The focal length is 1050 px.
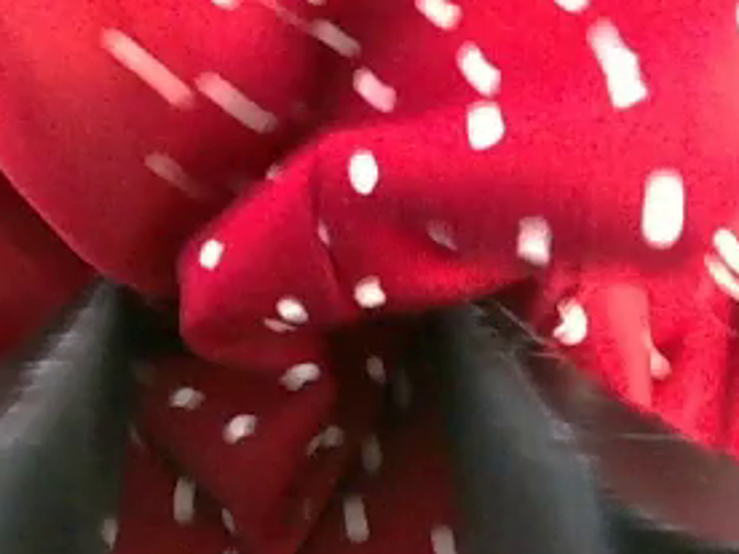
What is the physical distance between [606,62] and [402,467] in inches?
2.37

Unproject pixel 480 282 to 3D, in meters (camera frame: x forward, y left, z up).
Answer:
(0.106, -0.011, 0.000)

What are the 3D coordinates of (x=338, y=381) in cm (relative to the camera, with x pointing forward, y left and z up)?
(12.9, 0.4, -1.2)

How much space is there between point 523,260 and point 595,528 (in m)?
0.033

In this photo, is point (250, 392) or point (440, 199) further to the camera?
point (250, 392)

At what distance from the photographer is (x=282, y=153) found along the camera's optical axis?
11.1cm

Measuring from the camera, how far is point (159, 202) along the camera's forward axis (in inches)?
4.41

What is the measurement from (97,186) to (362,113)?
3.0 cm

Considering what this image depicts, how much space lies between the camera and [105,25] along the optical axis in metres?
0.102

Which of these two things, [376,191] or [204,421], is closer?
[376,191]

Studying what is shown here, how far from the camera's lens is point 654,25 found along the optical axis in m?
0.093

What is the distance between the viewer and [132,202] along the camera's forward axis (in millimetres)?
112

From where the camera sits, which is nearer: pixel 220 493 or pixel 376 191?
pixel 376 191

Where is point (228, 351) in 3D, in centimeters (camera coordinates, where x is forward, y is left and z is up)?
(11.3, 1.5, -0.8)

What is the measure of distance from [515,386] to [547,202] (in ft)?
0.062

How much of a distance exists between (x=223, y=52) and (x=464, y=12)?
2.4 centimetres

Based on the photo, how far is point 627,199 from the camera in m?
0.093

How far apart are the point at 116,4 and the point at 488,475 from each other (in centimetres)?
5.9

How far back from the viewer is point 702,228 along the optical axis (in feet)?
0.311

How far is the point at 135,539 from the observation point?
4.96 inches

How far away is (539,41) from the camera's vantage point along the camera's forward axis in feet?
0.314
